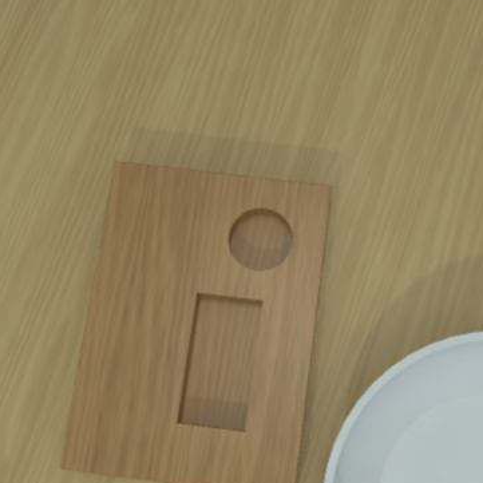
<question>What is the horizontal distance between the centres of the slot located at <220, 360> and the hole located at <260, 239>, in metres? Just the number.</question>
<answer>0.049</answer>
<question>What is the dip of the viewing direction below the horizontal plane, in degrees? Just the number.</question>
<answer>76</answer>
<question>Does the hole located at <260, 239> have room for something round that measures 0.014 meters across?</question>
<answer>yes</answer>
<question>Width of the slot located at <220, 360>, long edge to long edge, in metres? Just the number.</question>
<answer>0.026</answer>
